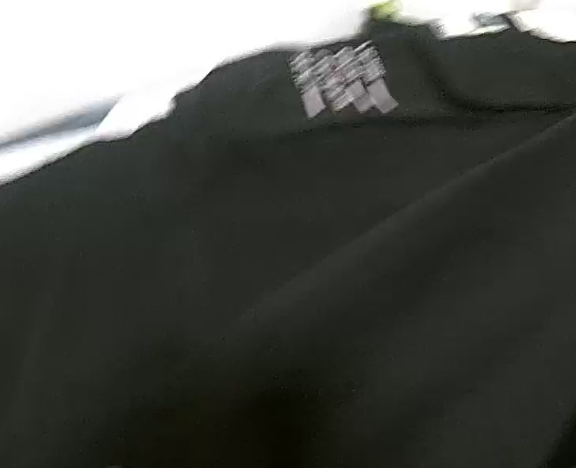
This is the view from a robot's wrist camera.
Checking: how far is point [98, 197] from my camera right now? A rough figure will do. Spell it out.
=> Three hundred twenty-three millimetres
If you measured straight from point [302, 150] to point [98, 197] with a ruler, what would you get? A rough figure will do. Spell it out.
=> One hundred sixteen millimetres
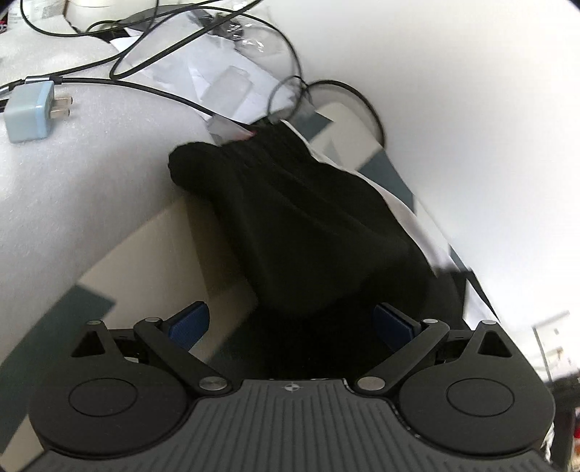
Checking: how far is point [397, 378] from my camera right now? A rough figure will do. Spell it out.
=> Sixty-two millimetres
If you measured straight from point [365, 448] to point [166, 184] with a ruler, what would you get? A rough figure will do. Spell it out.
=> One hundred forty-eight millimetres
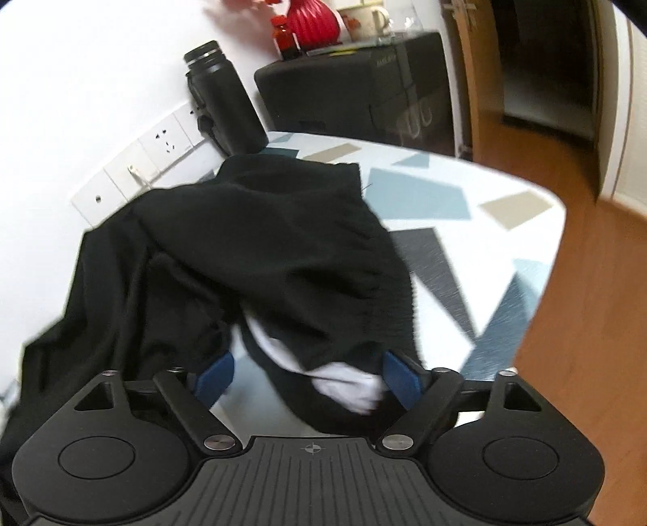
Checking: how far is point [473, 92] from my camera right now? A rough figure will do. Spell it out.
=> One thousand thirty-six millimetres
If you measured straight from point [494, 392] to point [481, 59] with a ruler, what would you get? A rough figure will do. Spell it out.
=> One thousand six hundred ten millimetres
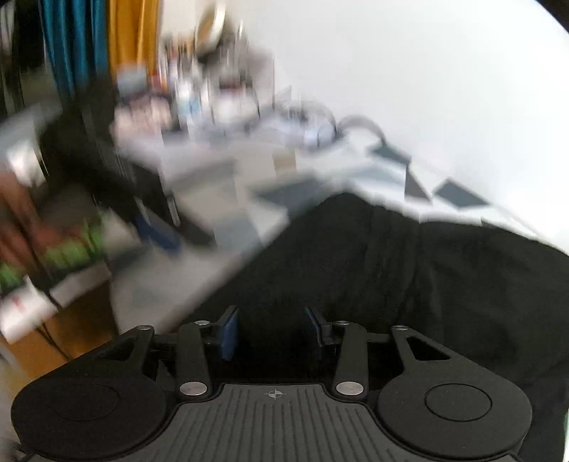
Checking: how far is point [367, 74] from my camera right now? A rough figure will do. Spell it out.
=> Five hundred twenty-eight millimetres
If you measured straight from point [427, 208] to point [433, 203] with a ruler, what would you get? A rough figure will do. Spell it out.
=> Twenty-nine millimetres
